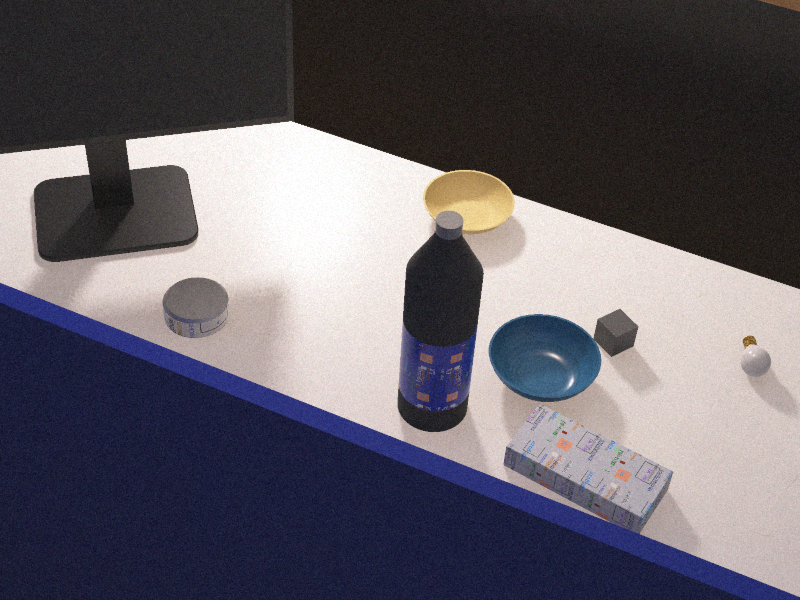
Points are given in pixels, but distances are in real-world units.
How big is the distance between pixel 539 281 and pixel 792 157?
55.8 centimetres

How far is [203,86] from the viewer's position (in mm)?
1760

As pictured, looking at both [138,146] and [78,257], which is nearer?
[78,257]

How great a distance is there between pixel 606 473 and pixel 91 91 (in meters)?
0.816

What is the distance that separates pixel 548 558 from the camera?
1.050 metres

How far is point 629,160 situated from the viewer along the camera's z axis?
2256 millimetres

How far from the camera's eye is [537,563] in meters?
1.061

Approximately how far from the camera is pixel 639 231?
2347mm

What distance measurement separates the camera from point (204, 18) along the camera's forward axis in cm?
168.7

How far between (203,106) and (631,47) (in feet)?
2.381

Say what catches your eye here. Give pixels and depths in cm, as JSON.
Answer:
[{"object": "bowl", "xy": [470, 199], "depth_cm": 193.4}, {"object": "bottle", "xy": [439, 328], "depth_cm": 149.9}]

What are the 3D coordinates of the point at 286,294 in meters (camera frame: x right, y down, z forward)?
(-0.153, -0.007, 1.787)

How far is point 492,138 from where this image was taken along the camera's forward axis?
235.5 centimetres

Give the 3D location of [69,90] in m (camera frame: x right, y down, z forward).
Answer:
(-0.427, -0.271, 1.715)

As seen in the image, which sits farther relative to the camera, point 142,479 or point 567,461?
point 567,461

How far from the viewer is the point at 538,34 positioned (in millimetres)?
2170

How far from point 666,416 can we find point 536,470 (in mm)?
206

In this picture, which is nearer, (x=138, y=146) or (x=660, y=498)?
(x=660, y=498)
